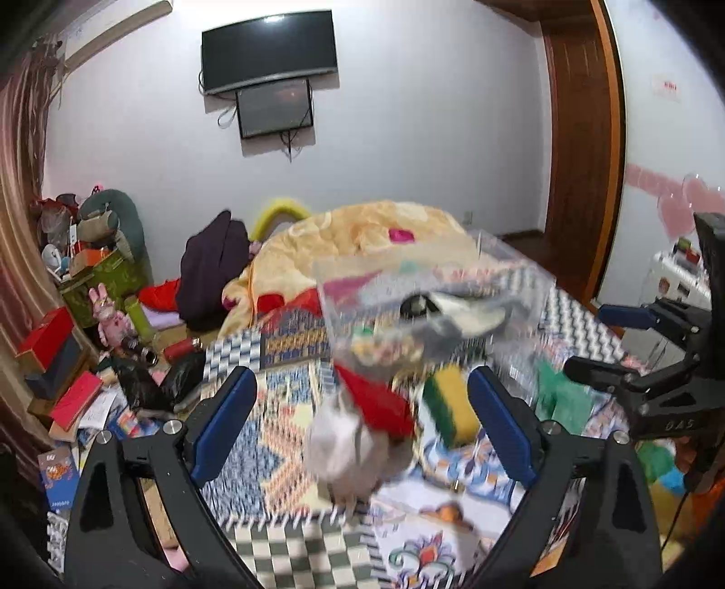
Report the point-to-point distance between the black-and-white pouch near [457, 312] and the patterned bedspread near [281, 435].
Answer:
0.199 metres
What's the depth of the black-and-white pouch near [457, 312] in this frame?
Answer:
0.238 metres
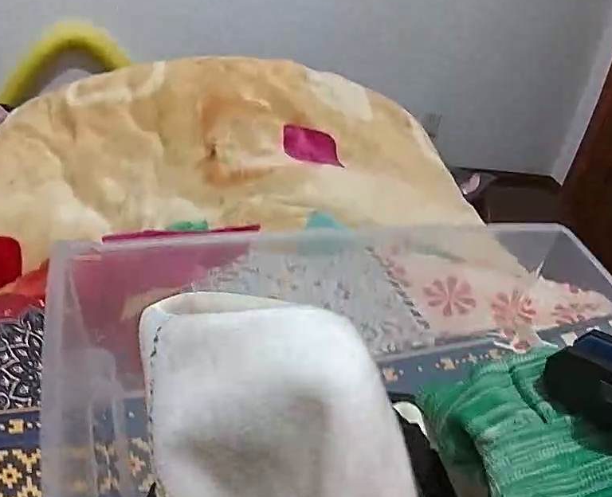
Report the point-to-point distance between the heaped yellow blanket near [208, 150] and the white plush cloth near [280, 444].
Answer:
0.589 metres
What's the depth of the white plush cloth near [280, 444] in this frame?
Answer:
0.072 metres
